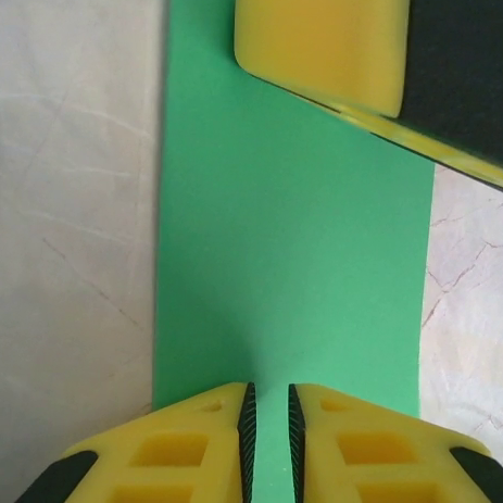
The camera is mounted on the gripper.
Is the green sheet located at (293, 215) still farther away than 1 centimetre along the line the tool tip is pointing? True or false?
True.

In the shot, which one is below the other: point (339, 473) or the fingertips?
Point (339, 473).

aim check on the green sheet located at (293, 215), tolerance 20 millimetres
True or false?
False.

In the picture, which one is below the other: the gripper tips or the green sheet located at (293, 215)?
The gripper tips.

